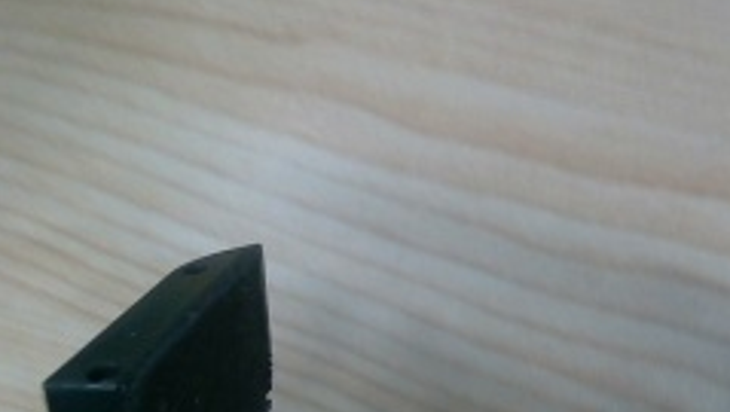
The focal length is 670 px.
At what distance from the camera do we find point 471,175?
14.6 centimetres

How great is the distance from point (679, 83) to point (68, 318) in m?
0.144

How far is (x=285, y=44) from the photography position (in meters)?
0.175

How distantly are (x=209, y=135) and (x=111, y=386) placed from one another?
0.341 ft

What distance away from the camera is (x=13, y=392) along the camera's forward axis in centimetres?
13.4

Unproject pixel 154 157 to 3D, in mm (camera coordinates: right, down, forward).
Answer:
(-47, -11, 161)

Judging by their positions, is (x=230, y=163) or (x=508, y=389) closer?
(x=508, y=389)

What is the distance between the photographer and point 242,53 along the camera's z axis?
0.175 metres

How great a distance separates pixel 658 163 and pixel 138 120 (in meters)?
0.121

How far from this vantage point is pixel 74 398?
0.065m

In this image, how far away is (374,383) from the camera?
0.124 metres

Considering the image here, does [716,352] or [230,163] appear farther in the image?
[230,163]

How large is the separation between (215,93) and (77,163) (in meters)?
0.035

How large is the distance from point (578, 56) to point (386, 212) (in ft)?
0.208

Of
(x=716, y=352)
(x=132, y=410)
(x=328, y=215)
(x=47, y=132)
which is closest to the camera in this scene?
(x=132, y=410)

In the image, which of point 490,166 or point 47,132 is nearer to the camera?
point 490,166

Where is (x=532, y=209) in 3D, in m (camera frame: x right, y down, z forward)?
(0.036, 0.001, 0.139)

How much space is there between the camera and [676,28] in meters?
0.161

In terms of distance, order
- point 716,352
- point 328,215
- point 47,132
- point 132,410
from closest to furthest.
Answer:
point 132,410, point 716,352, point 328,215, point 47,132

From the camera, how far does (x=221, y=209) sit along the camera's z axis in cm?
15.0

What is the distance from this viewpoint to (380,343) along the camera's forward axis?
0.128 metres

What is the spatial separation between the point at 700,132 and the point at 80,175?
141 mm

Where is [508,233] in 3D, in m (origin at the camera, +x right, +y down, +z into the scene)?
(0.030, 0.006, 0.137)
